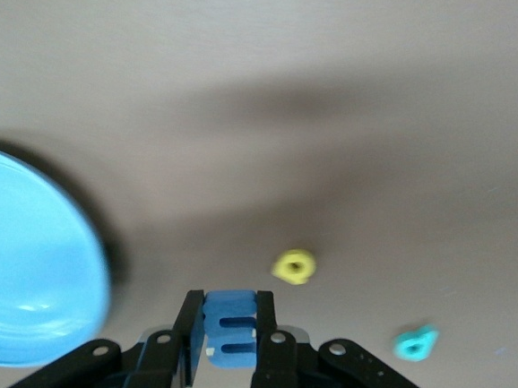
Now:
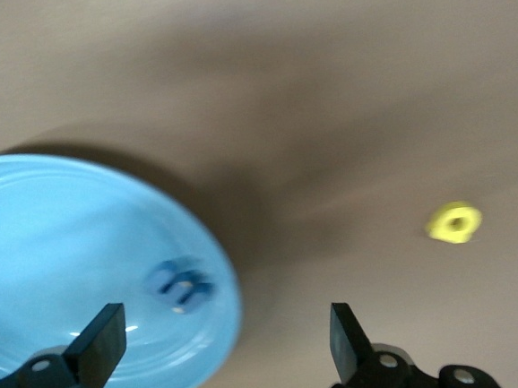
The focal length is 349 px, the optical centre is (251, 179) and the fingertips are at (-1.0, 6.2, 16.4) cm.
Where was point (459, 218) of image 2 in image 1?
[298, 263]
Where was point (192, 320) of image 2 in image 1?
[76, 300]
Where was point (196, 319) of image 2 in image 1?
[79, 300]
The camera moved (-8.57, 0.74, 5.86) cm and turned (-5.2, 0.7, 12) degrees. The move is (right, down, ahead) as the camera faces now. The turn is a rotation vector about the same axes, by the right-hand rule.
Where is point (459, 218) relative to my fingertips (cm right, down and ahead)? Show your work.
In image 1: (298, 263)
Lens distortion: small
With the camera's turn undone = (298, 263) rotated by (5.2, -0.7, -12) degrees = (306, 219)
Disparity in x = 306 - 459 = -153 px
Pixels from centre = 306 - 251 = 55 px
Depth = (focal length · move right - pixels from centre · move ahead) / disparity = (349 · (-8.57) - 55 · 5.86) / (-153) = (-2990.93 - 322.3) / (-153) = -3313.23 / (-153) = 21.7 cm
Right of the camera ≈ 13.2 cm
Down from the camera ≈ 2.4 cm
From the fingertips = (right, down, depth) - fingertips = (13.2, 2.4, 21.7) - (-1.0, 6.2, 16.4) = (14.2, -3.8, 5.3) cm
Is that point where the fingertips would close? no
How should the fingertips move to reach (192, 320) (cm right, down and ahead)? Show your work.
In image 1: (76, 300)
Lens distortion: small
With the camera's turn undone = (76, 300) rotated by (5.2, -0.7, -12) degrees = (101, 299)
Disparity in x = 101 - 192 = -91 px
Pixels from centre = 101 - 251 = -150 px
Depth = (focal length · move right - pixels from centre · move ahead) / disparity = (349 · (-8.57) - (-150) · 5.86) / (-91) = (-2990.93 - (-879)) / (-91) = -2111.93 / (-91) = 23.2 cm
Right of the camera = (x - centre x) · depth / focal length = (192 - 251) · 23.2 / 349 = -3.9 cm
Down from the camera = (y - centre y) · depth / focal length = (320 - 179) · 23.2 / 349 = 9.4 cm
From the fingertips = (right, down, depth) - fingertips = (-3.9, 9.4, 23.2) - (-1.0, 6.2, 16.4) = (-2.9, 3.2, 6.8) cm
Is that point where the fingertips would close? no
